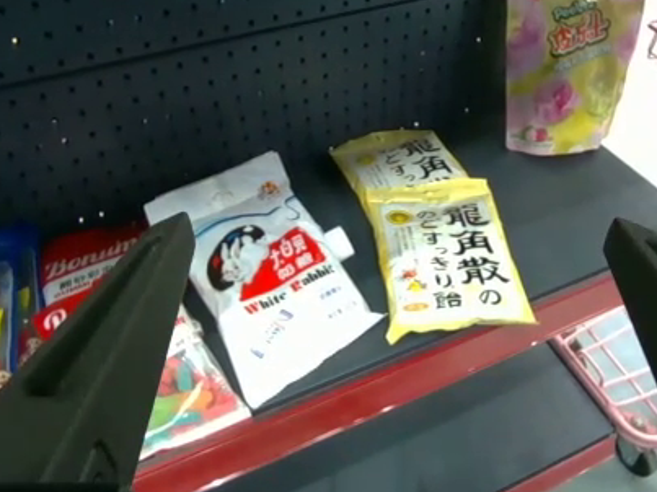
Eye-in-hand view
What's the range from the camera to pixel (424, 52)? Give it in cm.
62.3
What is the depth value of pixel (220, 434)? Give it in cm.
42.6
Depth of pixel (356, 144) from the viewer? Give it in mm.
653
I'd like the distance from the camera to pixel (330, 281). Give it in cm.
48.2
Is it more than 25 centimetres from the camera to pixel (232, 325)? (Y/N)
Y
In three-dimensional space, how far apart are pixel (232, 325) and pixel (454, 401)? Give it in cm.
51.3
